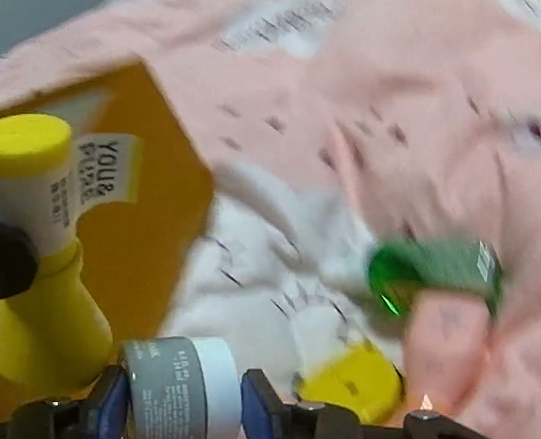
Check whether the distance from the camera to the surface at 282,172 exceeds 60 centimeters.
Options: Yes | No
No

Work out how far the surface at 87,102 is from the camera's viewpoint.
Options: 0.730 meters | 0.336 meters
0.336 meters

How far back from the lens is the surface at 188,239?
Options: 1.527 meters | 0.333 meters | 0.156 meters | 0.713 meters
0.333 meters

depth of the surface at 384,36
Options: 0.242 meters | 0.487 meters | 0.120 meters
0.487 meters

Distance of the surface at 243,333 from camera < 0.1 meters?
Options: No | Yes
No

